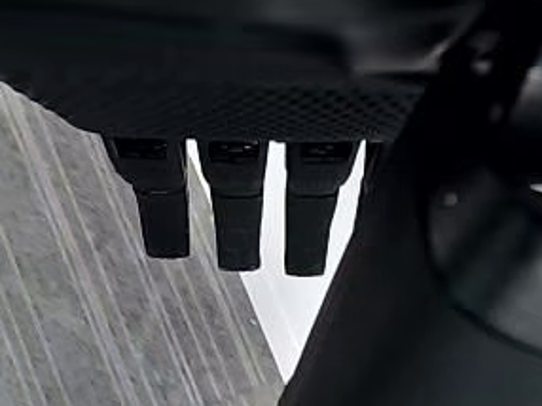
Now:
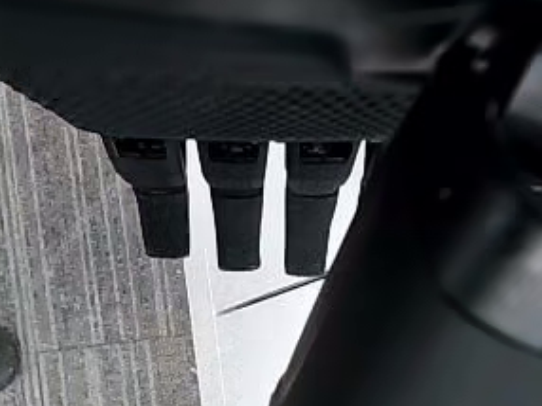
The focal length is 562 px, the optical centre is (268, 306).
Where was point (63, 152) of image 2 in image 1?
[123, 243]
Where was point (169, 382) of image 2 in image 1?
out of view
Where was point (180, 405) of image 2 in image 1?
out of view
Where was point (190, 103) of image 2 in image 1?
on the gripper
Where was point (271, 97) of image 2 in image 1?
on the gripper
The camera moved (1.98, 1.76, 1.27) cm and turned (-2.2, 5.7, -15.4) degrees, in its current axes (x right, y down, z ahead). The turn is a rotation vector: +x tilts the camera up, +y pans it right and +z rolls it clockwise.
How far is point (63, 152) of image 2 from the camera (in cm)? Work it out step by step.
Match in image 1: (123, 243)
Lens distortion: small
With the camera's turn undone = (123, 243) rotated by (2.2, -5.7, 15.4) degrees = (87, 174)
Disparity in x = 87 - 63 = 24 px
Pixels from centre = 87 - 268 = -181 px
Depth = (focal length * move right - pixels from centre * move ahead) / disparity = (562 * 1.98 - (-181) * 1.27) / 24 = (1112.76 - (-229.87)) / 24 = 1342.63 / 24 = 55.9 cm
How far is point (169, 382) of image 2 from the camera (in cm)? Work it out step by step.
Match in image 1: out of view, so can't triangulate
Estimated depth ~ 58.5 cm
